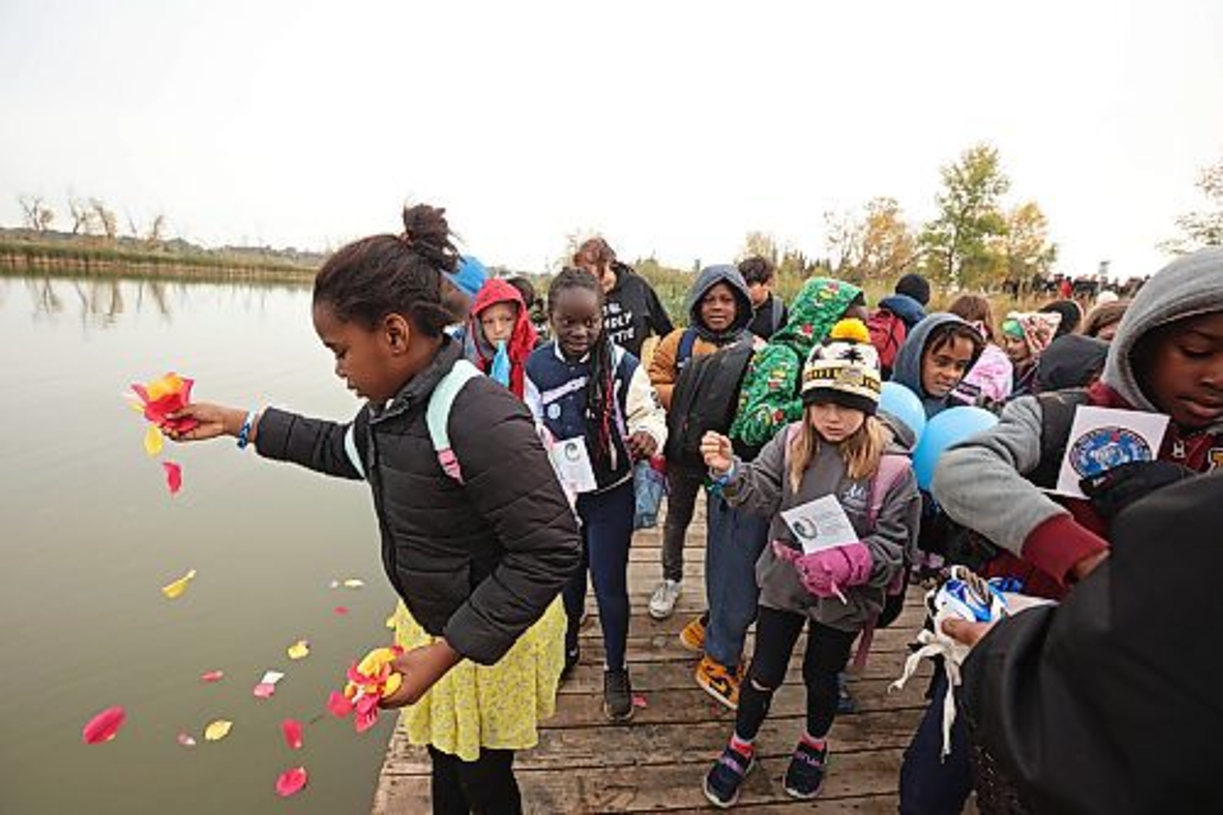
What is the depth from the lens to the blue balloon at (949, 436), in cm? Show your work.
Edges: (994, 413), (919, 488)
Physical span across the line of sight ≈ 35.6 cm
Span in pixels = √((994 − 919)² + (488 − 413)²) = 106 px
Focal length ≈ 610 px
Distance from the camera = focal length × physical span ÷ span in pixels = 610 × 35.6 ÷ 106 = 204.9 cm
